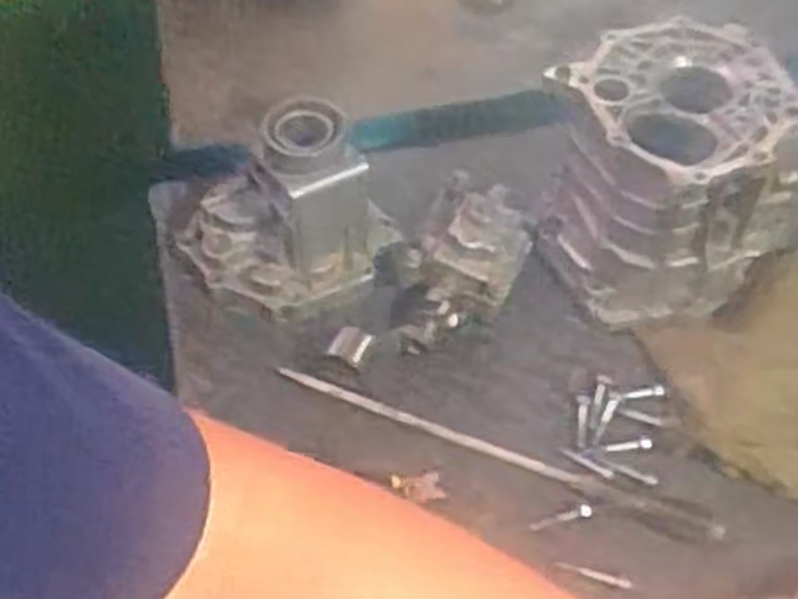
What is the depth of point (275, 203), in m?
0.904
